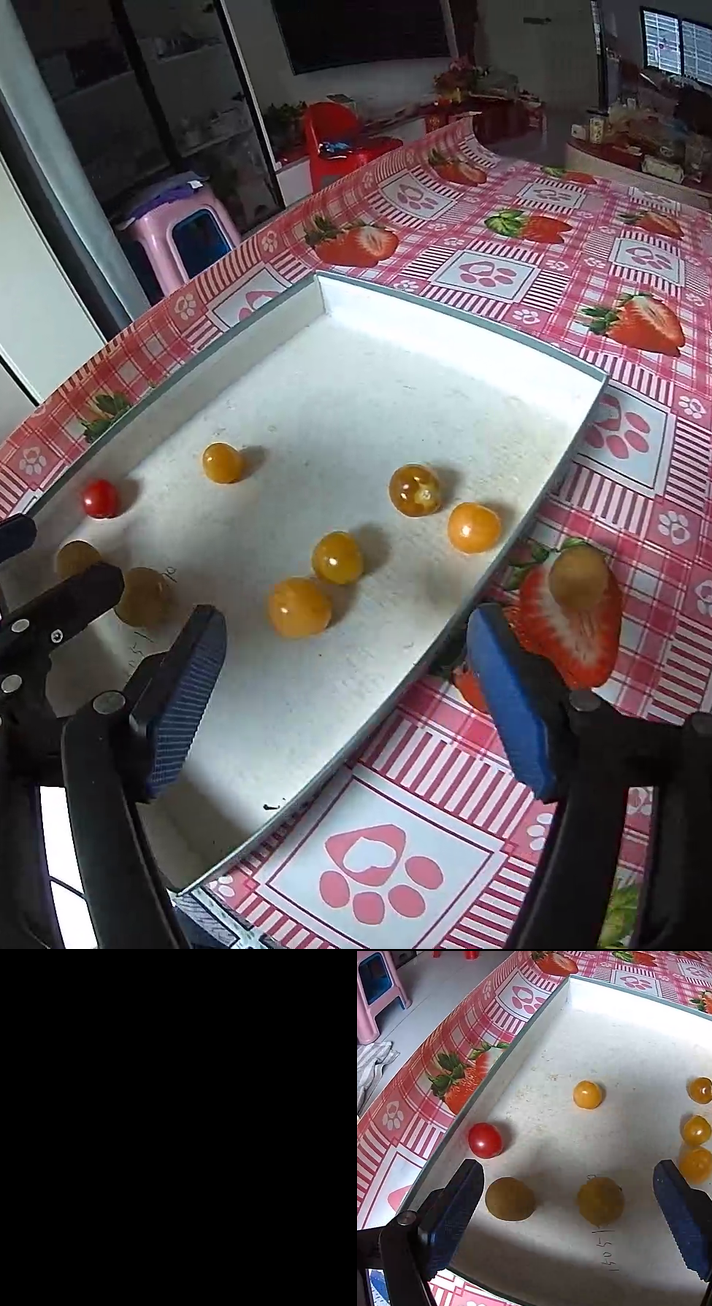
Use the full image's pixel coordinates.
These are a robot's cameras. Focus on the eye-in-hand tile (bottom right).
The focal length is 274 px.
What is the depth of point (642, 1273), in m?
0.13
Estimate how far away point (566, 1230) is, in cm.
14.4
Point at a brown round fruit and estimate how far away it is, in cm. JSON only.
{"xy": [510, 1198], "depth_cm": 13.3}
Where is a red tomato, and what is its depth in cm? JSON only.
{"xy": [486, 1140], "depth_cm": 16.0}
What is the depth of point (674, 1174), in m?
0.10
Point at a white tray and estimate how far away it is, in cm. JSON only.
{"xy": [654, 1036], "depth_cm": 28.2}
